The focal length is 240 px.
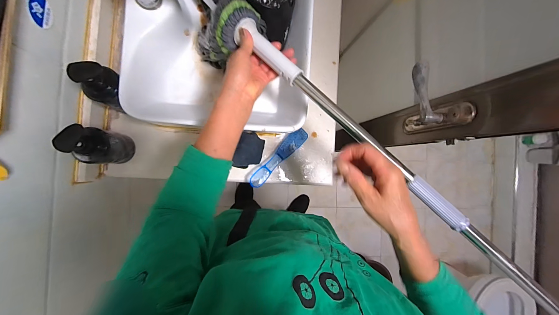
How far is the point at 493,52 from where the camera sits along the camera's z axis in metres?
0.522

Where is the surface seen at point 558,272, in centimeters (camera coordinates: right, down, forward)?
(156.4, 64.3, 132.8)

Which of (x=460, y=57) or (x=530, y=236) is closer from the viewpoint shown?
(x=460, y=57)

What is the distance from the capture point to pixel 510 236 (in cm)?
140.1

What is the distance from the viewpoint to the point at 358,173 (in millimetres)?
316

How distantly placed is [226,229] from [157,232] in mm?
170

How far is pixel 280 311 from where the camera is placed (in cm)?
20.7

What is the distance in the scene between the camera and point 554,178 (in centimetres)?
129.5

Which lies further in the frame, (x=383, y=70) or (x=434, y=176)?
(x=434, y=176)

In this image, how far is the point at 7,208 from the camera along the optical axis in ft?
1.186

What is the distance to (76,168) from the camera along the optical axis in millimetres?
488

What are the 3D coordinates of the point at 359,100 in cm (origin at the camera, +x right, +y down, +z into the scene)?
(28.3, -20.0, 83.5)

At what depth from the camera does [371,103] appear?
0.798m

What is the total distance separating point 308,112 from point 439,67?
1.333ft

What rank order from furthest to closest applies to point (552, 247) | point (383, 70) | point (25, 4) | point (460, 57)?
point (552, 247), point (383, 70), point (460, 57), point (25, 4)

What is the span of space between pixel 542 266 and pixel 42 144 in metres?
2.301

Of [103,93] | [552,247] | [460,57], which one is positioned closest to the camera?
[103,93]

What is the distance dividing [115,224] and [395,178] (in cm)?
74.5

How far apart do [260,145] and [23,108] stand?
16.45 inches

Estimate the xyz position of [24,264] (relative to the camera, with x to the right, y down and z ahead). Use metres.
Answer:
(-0.423, 0.177, 0.392)

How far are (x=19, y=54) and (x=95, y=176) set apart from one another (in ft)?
0.863

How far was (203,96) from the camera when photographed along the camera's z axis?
0.579 meters

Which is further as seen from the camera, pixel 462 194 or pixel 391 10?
pixel 462 194
